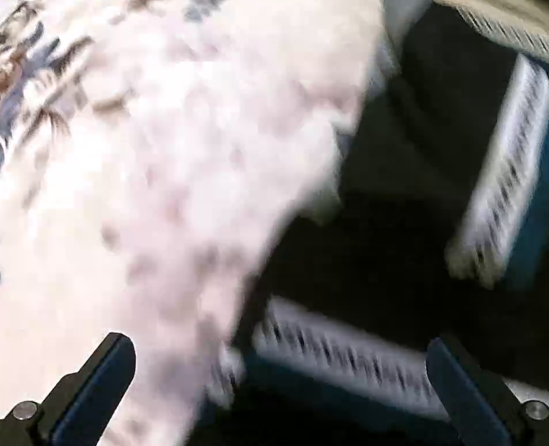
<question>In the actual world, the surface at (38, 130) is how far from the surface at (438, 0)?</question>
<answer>Around 33.9 cm.</answer>
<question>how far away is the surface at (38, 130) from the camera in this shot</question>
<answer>Approximately 22.6 cm.</answer>
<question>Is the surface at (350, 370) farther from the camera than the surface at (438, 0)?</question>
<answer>No.</answer>
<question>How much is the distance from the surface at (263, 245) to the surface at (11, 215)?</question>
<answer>Approximately 19.9 cm.</answer>
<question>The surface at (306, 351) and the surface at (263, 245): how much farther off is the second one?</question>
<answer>By about 2.6 cm.</answer>
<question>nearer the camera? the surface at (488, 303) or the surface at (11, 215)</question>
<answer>The surface at (488, 303) is closer to the camera.</answer>
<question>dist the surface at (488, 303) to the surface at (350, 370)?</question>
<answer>Best guess: 7.8 cm.</answer>
